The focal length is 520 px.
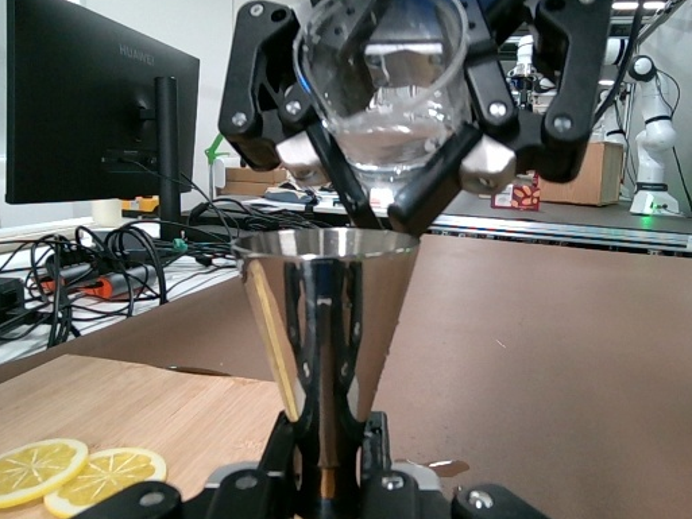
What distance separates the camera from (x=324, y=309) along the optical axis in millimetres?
111

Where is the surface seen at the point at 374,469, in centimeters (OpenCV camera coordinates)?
(0.7, 5.1, 12.7)

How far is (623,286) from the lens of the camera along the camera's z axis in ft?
2.88

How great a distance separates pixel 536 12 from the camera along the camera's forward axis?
19.6 cm

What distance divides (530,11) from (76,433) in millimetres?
347

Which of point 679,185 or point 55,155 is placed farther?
point 679,185

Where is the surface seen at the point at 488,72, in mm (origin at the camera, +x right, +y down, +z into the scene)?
(52, -68, 186)

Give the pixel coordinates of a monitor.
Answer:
[96, 103]

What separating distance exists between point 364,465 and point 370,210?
0.296 ft

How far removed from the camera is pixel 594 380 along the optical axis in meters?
0.48

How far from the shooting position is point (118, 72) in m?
0.95

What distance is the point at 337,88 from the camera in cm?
18.8

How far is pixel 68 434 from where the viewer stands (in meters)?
0.33

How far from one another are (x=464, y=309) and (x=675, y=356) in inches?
9.91

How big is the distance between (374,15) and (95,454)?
11.05 inches

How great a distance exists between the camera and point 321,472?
0.13 m

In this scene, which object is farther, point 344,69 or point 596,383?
point 596,383

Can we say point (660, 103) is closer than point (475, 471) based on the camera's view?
No
